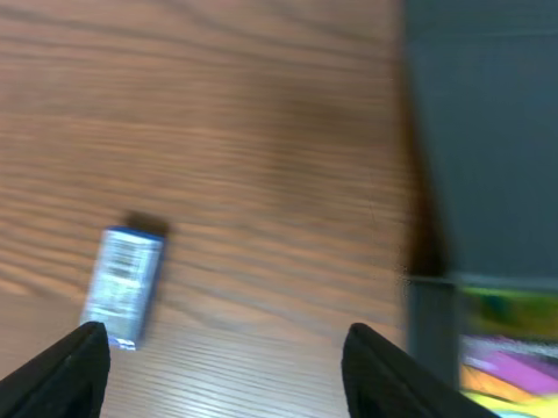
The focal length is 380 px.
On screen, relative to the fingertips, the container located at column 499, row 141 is higher.
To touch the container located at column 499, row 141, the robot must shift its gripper 151 mm right, 16 mm up and 129 mm forward.
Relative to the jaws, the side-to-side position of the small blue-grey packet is 65 mm left.
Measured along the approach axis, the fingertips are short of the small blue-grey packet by 131 mm.
